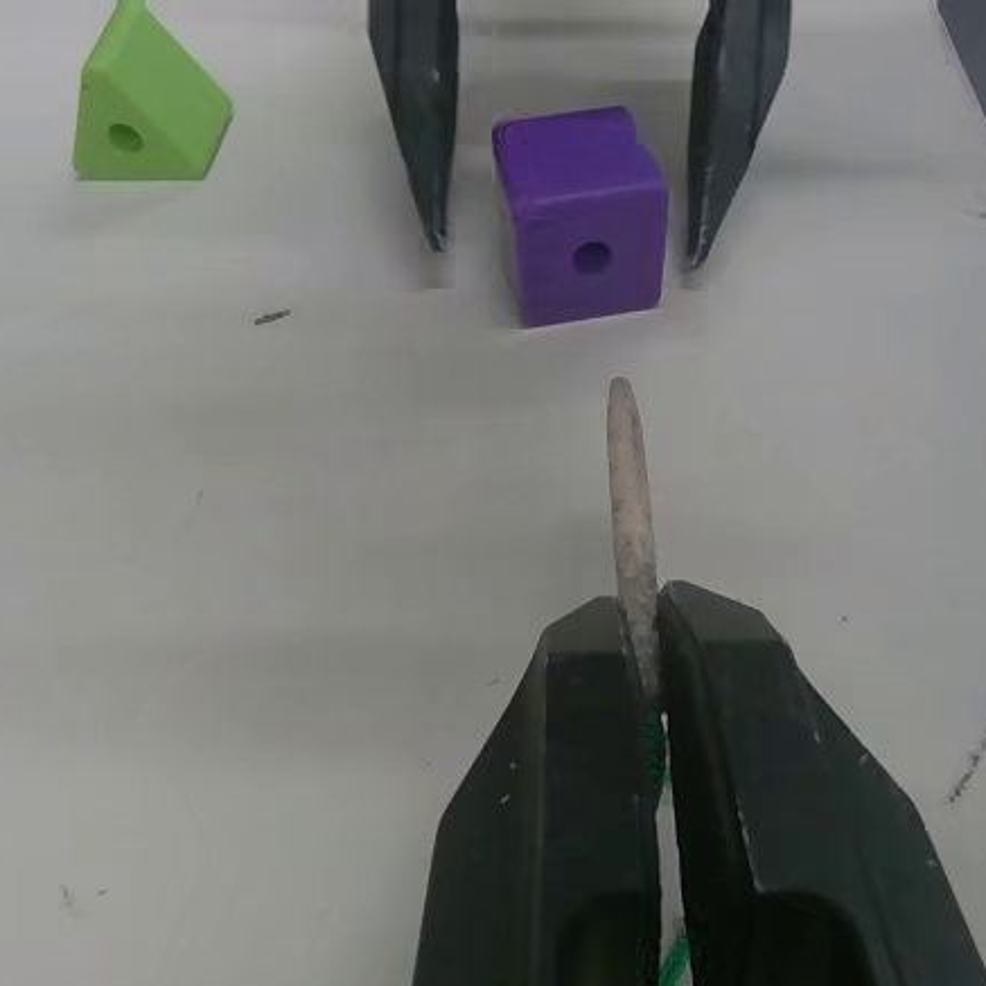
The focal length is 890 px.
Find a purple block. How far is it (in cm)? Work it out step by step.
Position in the image: (587, 192)
Endpoints: (572, 113), (602, 314)
Apparent size = sqrt((602 - 572)**2 + (314 - 113)**2) = 203 px
True size ~ 3.8 cm
Distance from the camera = focal length * true size / apparent size = 890 * 3.8 / 203 = 16.7 cm
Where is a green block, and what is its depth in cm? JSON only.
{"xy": [154, 113], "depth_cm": 19.3}
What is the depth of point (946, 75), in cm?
22.5
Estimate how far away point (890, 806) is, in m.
0.07
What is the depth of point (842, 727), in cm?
7.2
